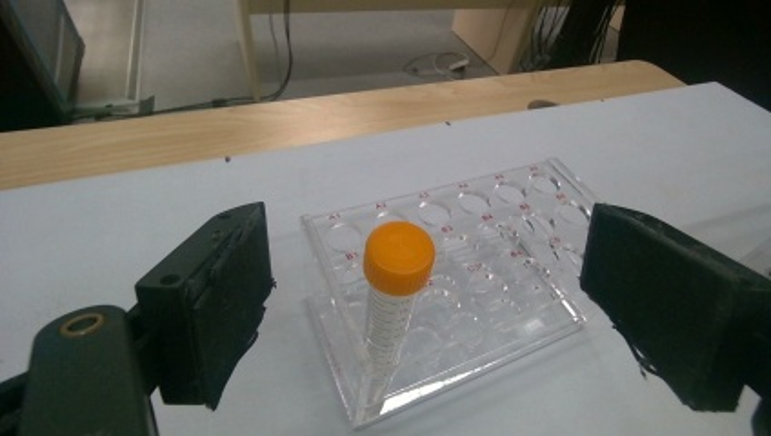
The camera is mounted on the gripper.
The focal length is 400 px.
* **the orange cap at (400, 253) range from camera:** 11.5 cm
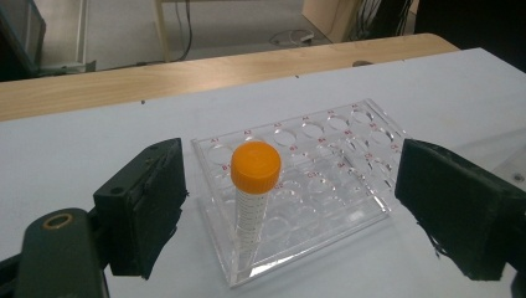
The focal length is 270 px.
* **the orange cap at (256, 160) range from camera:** 11.1 cm
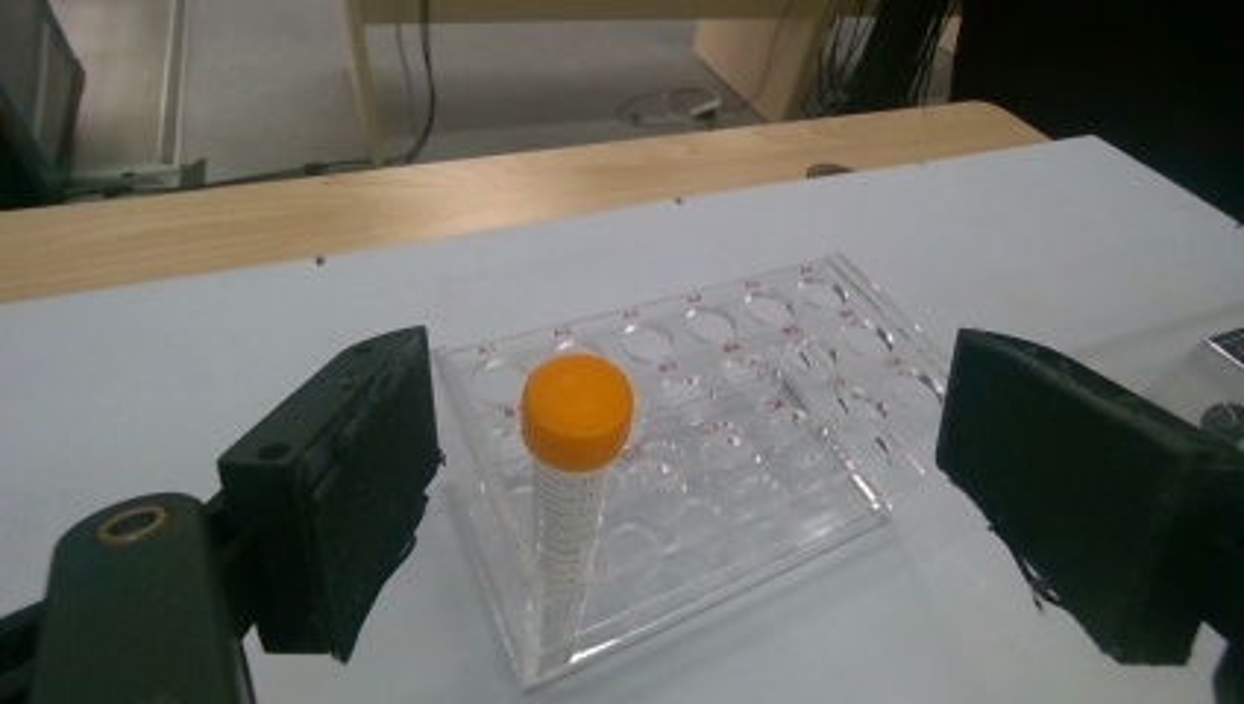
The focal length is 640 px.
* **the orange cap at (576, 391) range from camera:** 11.9 cm
